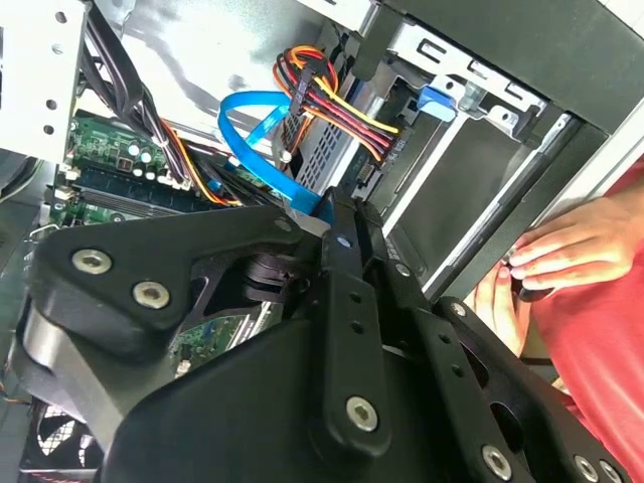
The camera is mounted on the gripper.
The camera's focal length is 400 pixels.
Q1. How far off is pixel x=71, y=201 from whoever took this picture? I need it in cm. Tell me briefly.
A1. 30.8 centimetres from the camera.

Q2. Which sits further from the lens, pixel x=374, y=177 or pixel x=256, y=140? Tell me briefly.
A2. It's pixel x=256, y=140.

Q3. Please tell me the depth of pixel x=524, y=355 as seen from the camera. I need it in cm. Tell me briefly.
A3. It's roughly 84.2 centimetres from the lens.

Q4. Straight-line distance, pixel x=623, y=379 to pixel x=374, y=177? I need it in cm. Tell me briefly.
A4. Looks like 61.9 centimetres.

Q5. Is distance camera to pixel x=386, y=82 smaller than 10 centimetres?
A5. Nope.

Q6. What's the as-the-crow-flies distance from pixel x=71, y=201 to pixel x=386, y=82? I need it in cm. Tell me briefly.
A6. That's roughly 25.9 centimetres.

